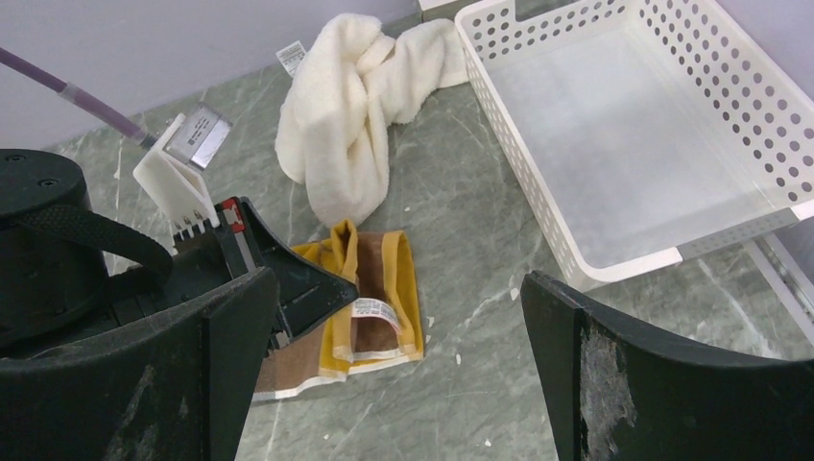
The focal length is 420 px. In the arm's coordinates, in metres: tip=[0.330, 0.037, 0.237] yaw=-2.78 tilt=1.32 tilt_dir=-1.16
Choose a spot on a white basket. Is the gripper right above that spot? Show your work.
White basket: at (651, 119)
Going straight down, the gripper lands at: (459, 365)
Offset right in the picture ≈ 0.197 m
Offset up in the picture ≈ 0.223 m
Picture right, in the arm's axes = (cos(yaw), sin(yaw)) = (cos(-2.78), sin(-2.78)) = (-0.935, -0.354)
Picture up, in the arm's axes = (-sin(yaw), cos(yaw)) = (0.354, -0.935)
Move = offset right × picture right + offset up × picture up = 0.197 × (-0.935, -0.354) + 0.223 × (0.354, -0.935) = (-0.105, -0.278) m
New position = tip + move = (0.330, 0.037) + (-0.105, -0.278) = (0.225, -0.241) m
Distance to move = √((-0.105)² + (-0.278)²) = 0.297 m
Lined up (within 0.02 m)? 0.297 ≥ 0.02, so no
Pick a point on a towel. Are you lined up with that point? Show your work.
Towel: at (369, 76)
Going straight down, the gripper lands at: (459, 365)
Offset right in the picture ≈ -0.077 m
Offset up in the picture ≈ 0.283 m
Picture right, in the arm's axes = (cos(yaw), sin(yaw)) = (cos(-2.78), sin(-2.78)) = (-0.935, -0.354)
Picture up, in the arm's axes = (-sin(yaw), cos(yaw)) = (0.354, -0.935)
Move = offset right × picture right + offset up × picture up = -0.077 × (-0.935, -0.354) + 0.283 × (0.354, -0.935) = (0.172, -0.237) m
New position = tip + move = (0.330, 0.037) + (0.172, -0.237) = (0.502, -0.200) m
Distance to move = √(0.172² + (-0.237)²) = 0.293 m
Lined up (within 0.02 m)? 0.293 ≥ 0.02, so no
